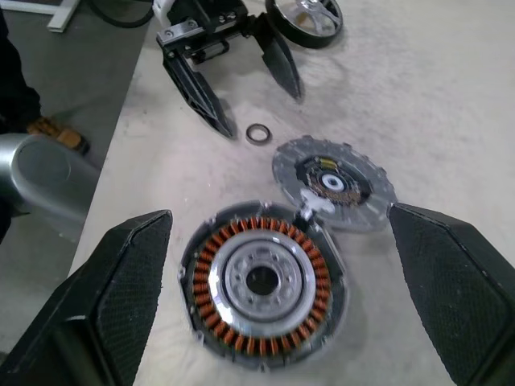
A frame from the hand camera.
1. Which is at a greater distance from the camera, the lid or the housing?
the lid
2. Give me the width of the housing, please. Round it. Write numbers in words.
nine centimetres
